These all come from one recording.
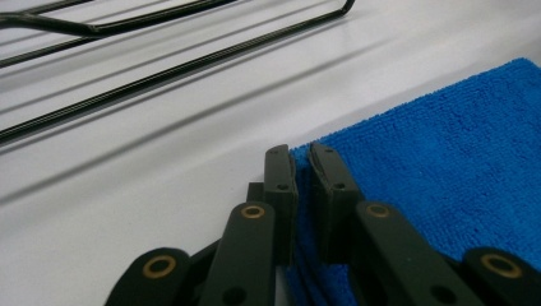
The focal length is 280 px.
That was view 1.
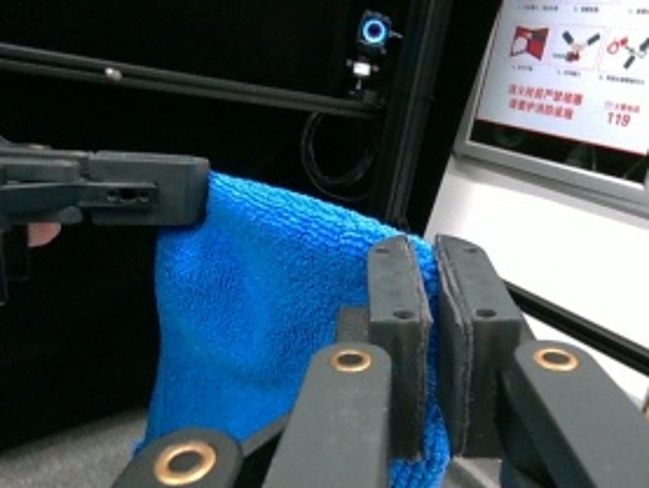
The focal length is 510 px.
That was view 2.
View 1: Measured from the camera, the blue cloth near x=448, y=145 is 4.1 in away.
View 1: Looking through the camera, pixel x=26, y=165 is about 4.2 in away.
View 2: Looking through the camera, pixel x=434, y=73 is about 50.7 in away.
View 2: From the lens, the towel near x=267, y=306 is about 6.8 in away.
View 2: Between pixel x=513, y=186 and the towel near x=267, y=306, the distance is 52.8 in.
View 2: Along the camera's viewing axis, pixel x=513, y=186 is 54.5 in out.
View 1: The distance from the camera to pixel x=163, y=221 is 4.1 in.
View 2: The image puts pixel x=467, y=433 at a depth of 3.2 in.
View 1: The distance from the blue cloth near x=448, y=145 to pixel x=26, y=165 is 6.4 in.
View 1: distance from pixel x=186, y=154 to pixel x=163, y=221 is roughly 1.1 in
